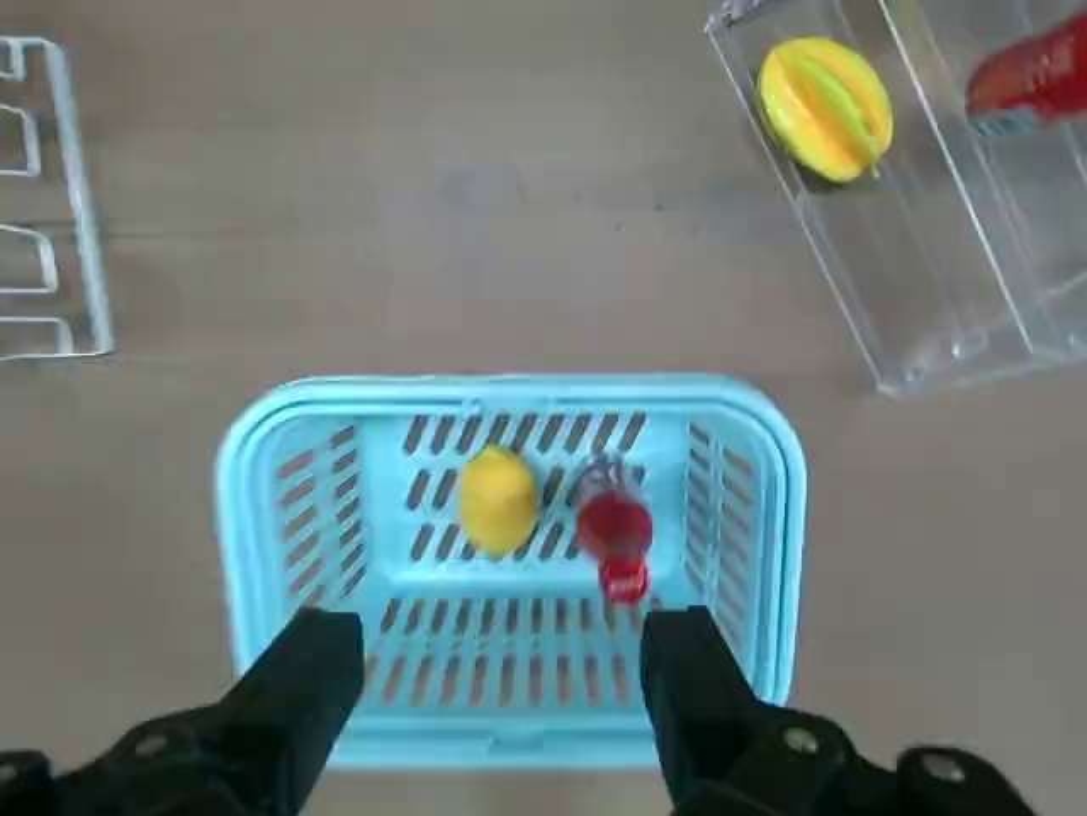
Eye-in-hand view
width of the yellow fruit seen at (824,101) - 4.0 in
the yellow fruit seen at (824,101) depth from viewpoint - 16.8 in
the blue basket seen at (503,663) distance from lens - 18.2 in
